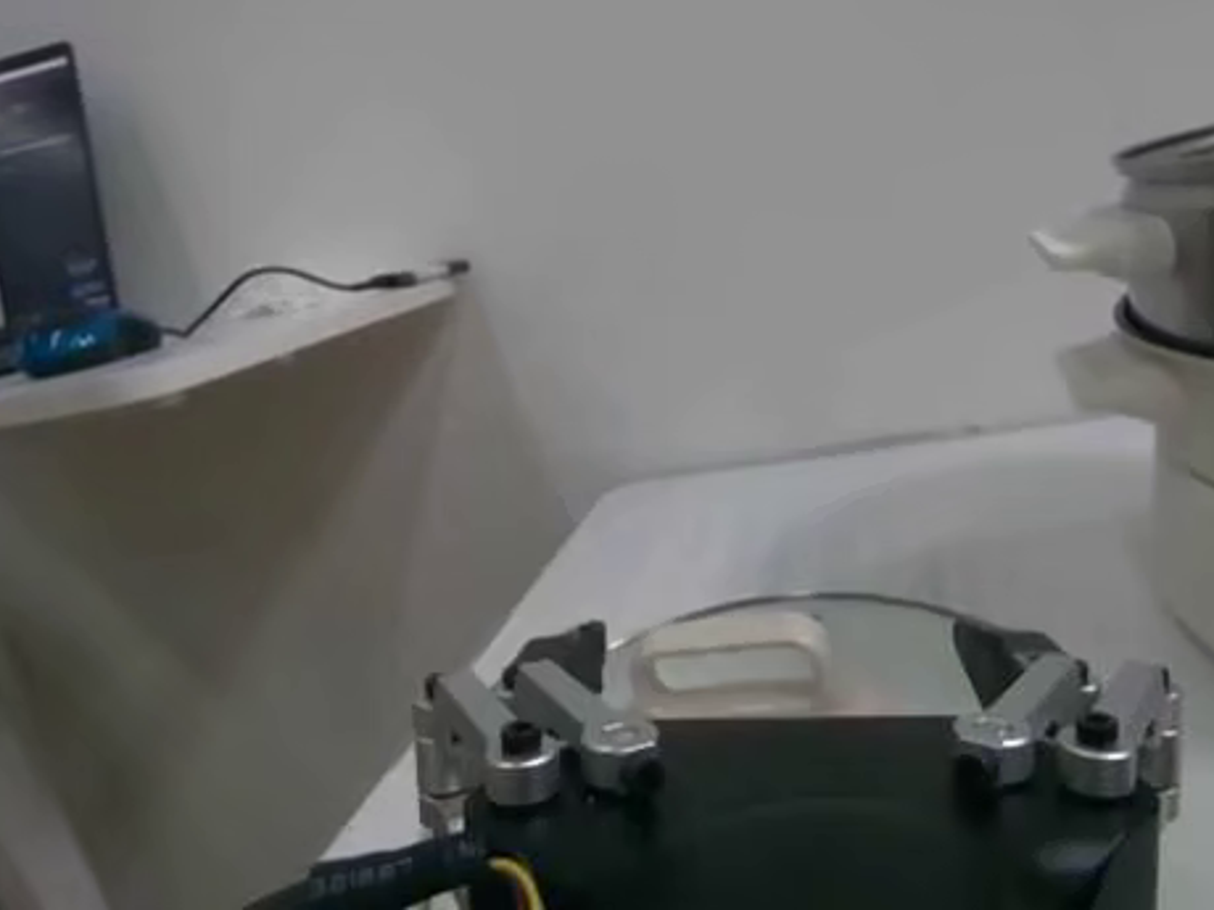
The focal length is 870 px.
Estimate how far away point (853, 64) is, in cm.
65.3
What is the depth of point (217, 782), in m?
0.979
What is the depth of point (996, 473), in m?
0.634
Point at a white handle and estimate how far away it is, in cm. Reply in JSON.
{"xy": [1117, 241], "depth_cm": 33.9}
